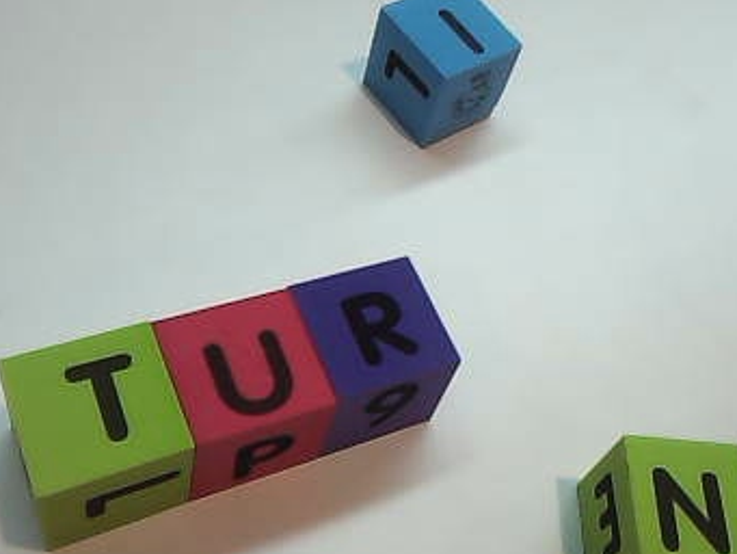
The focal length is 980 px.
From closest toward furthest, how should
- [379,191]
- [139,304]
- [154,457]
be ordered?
[154,457] < [139,304] < [379,191]

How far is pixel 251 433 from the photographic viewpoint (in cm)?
34.1

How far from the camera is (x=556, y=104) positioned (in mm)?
527

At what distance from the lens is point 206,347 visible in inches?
13.86

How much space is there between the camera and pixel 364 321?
36.9 centimetres

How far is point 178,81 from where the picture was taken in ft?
1.591

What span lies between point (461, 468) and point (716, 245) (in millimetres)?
194

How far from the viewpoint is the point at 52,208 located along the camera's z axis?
1.420 ft

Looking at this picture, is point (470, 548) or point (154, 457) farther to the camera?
point (470, 548)

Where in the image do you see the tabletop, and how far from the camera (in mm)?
[74, 78], 474 mm

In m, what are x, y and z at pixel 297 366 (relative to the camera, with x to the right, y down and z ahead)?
(-0.025, 0.032, 0.354)

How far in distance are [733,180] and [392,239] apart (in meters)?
0.202

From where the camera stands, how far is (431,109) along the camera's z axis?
0.470 meters

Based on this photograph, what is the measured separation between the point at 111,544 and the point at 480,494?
0.141 meters

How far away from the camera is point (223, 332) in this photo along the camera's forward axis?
357 mm

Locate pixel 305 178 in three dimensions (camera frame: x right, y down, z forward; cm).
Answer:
(-2.9, -4.6, 46.7)

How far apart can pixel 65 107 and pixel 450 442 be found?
9.17 inches

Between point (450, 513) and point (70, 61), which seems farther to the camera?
point (70, 61)
